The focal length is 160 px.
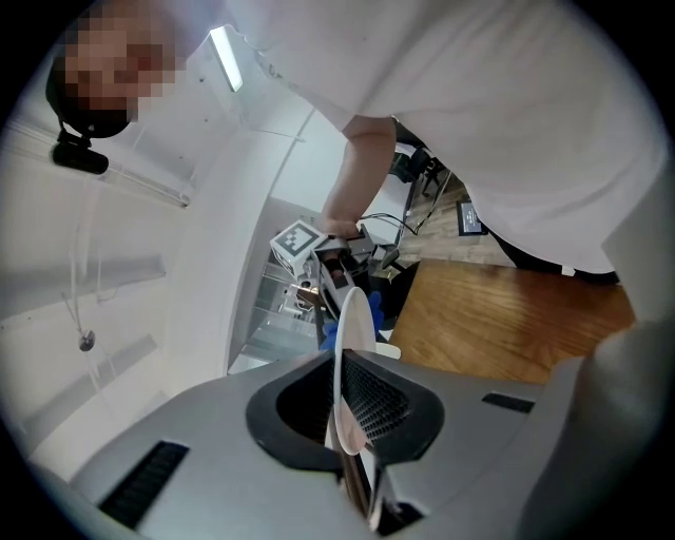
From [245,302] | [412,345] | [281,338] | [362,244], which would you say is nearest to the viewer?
[362,244]

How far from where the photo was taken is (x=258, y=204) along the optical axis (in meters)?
2.05

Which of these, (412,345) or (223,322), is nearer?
(412,345)

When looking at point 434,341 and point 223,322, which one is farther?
point 223,322

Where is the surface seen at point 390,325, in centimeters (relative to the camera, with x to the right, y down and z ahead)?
(36.6, 36.1, 103.6)

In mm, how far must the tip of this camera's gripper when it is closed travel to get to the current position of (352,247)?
187

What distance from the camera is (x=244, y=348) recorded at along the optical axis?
385.5 cm

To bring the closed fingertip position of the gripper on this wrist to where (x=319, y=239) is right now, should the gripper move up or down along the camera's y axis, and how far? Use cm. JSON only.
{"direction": "up", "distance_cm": 10.3}

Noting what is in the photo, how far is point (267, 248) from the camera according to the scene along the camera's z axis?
3853 mm

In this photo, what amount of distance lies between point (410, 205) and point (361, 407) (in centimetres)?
298.1

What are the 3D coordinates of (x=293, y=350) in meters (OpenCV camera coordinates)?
(-1.324, 2.356, 4.449)

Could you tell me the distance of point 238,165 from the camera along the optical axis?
190.9 centimetres

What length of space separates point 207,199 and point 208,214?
0.777ft

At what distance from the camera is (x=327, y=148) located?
2.13 meters

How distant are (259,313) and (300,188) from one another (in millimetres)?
3519

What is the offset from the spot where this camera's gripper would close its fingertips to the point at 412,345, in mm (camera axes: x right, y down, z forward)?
(327, 270, 525)

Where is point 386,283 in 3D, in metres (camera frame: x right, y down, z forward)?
(0.486, 0.102, 1.537)

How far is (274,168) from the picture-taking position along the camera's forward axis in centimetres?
201.9

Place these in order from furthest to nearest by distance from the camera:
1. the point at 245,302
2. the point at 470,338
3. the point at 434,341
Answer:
the point at 245,302 → the point at 434,341 → the point at 470,338

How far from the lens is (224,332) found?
7.065 feet

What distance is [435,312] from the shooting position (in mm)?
588

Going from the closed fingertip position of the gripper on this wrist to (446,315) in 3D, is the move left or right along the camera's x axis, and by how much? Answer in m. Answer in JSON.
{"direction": "right", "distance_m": 0.405}

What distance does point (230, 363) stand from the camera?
3.21 metres

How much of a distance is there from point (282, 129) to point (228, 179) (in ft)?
3.84

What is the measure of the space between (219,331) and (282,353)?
98.59 inches

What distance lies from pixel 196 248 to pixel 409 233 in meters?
3.27

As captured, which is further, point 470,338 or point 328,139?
point 328,139
